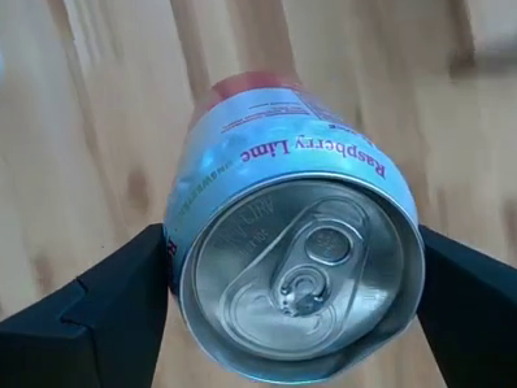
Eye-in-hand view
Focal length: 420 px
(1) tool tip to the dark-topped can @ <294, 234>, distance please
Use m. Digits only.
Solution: 0.025
